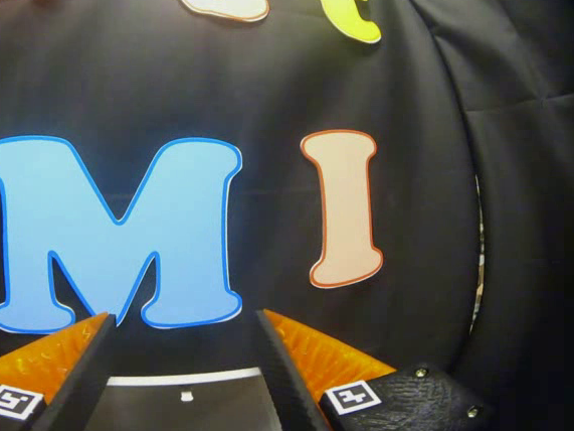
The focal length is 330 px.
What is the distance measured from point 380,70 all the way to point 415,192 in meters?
0.31

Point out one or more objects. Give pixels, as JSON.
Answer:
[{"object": "raised lid", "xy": [179, 427]}]

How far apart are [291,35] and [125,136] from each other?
0.39 m

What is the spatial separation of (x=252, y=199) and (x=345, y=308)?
279mm

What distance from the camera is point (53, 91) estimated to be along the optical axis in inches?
12.56

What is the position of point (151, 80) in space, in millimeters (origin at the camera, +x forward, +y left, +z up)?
(395, 188, 223)

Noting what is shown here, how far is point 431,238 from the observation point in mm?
659

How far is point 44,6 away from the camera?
0.30 m

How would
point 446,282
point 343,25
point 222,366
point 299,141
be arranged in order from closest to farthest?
point 222,366 → point 299,141 → point 343,25 → point 446,282

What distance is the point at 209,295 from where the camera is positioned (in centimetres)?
42.4

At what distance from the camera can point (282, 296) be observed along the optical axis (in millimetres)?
485

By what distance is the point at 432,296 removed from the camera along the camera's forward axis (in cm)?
66.2

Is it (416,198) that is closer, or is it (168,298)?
(168,298)

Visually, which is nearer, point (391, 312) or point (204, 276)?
point (204, 276)

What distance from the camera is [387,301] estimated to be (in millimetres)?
599

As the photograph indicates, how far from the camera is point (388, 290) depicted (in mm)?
600

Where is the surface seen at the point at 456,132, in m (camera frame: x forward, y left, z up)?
(0.711, -0.451, 0.210)

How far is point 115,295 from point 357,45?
0.71m
